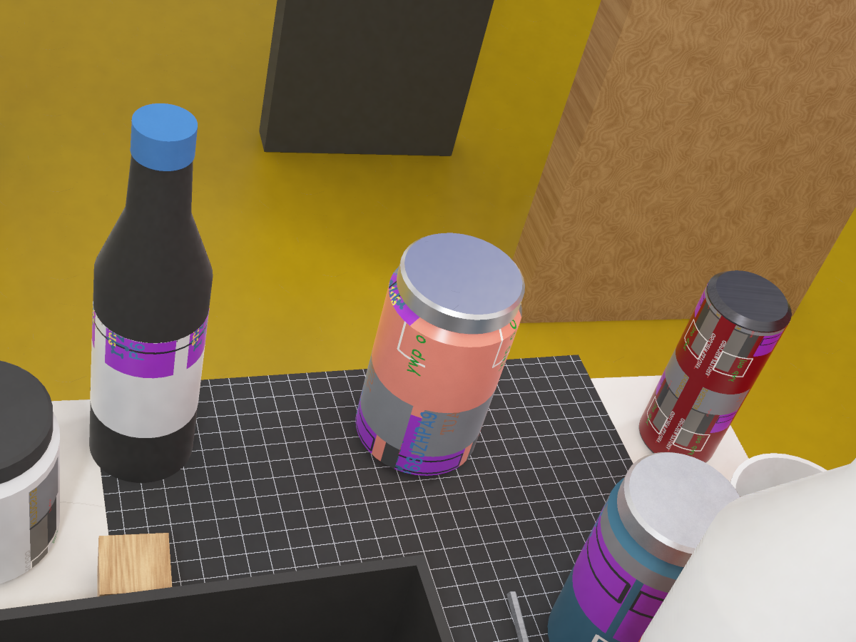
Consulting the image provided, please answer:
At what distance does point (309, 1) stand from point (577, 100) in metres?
0.569

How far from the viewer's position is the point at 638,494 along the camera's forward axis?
22.83 inches

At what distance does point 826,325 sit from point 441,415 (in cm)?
184.1

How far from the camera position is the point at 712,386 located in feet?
2.403

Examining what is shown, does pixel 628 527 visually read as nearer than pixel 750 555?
No

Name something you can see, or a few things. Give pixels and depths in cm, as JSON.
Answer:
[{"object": "can", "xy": [715, 364], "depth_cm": 72.2}, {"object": "jar", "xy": [439, 352], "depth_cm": 65.7}]

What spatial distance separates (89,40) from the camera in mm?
2536

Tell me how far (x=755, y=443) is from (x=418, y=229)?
74.2 centimetres

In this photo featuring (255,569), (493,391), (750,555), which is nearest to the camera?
(750,555)

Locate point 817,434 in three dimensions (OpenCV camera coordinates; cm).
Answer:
(69.4, 20.2, 212.4)

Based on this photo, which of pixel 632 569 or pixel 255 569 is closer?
pixel 632 569

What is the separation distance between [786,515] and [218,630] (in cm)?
29.8

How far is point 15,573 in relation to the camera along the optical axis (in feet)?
2.028

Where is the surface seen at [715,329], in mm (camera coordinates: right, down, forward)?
(171, 5, 711)

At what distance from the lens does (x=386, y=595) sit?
0.608 metres

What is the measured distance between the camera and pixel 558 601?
0.655m

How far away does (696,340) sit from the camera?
0.726m

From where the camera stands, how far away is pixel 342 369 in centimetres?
199.5
